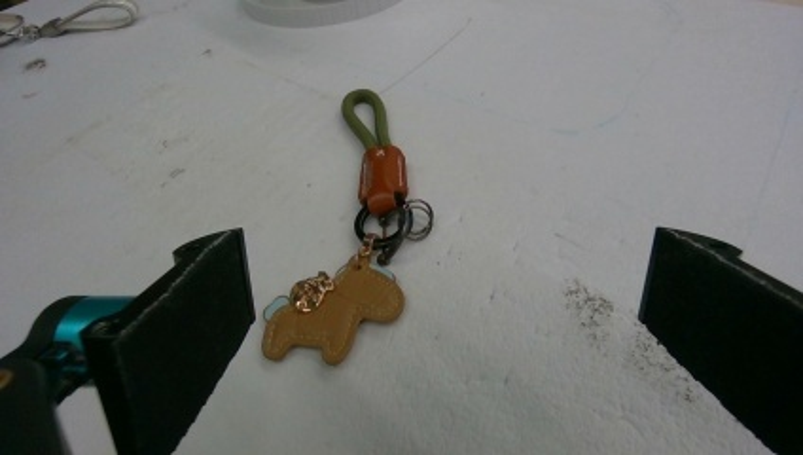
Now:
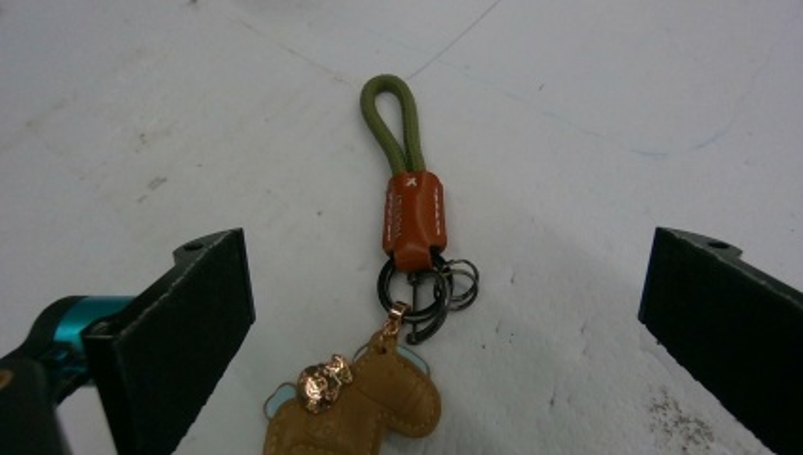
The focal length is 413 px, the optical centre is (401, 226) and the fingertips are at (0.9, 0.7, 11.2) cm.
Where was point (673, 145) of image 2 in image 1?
[581, 125]
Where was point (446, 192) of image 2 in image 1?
[407, 161]
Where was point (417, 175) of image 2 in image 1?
[385, 148]
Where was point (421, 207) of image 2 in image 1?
[388, 169]
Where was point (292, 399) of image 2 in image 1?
[285, 305]
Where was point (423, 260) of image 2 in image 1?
[389, 203]
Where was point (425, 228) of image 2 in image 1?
[390, 182]
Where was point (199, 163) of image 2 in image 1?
[212, 158]
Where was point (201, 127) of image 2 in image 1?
[213, 134]
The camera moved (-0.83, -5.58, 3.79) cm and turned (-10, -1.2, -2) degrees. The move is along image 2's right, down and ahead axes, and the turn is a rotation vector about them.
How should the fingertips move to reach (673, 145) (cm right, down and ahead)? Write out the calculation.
Match in image 1: (581, 125)
Lens distortion: small
Corrected for the turn = (581, 125) rotated by (10, 1.2, 2) degrees = (608, 50)
Parallax in y = 50 - 145 = -95 px
Pixels from centre = 50 - 226 = -176 px
Depth = (focal length * move down - pixels from centre * move ahead) / parallax = (413 * (-5.58) - (-176) * 3.79) / (-95) = (-2304.54 - (-667.04)) / (-95) = -1637.5 / (-95) = 17.2 cm
Right of the camera: about 11.5 cm
Down from the camera: about -3.4 cm
From the fingertips = (right, down, depth) - fingertips = (11.5, -3.4, 17.2) - (0.9, 0.7, 11.2) = (10.6, -4.1, 6.0) cm
Between the fingers? no
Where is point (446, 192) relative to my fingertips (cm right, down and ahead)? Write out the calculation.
Match in image 1: (407, 161)
Lens distortion: small
Corrected for the turn = (407, 161) rotated by (10, 1.2, 2) degrees = (420, 85)
Parallax in y = 85 - 192 = -107 px
Pixels from centre = 85 - 226 = -141 px
Depth = (focal length * move down - pixels from centre * move ahead) / parallax = (413 * (-5.58) - (-141) * 3.79) / (-107) = (-2304.54 - (-534.39)) / (-107) = -1770.15 / (-107) = 16.5 cm
Right of the camera = (x - centre x) * depth / focal length = (446 - 401) * 16.5 / 413 = 1.8 cm
Down from the camera = (y - centre y) * depth / focal length = (192 - 226) * 16.5 / 413 = -1.4 cm
From the fingertips = (right, down, depth) - fingertips = (1.8, -1.4, 16.5) - (0.9, 0.7, 11.2) = (0.9, -2.1, 5.3) cm
Between the fingers? no
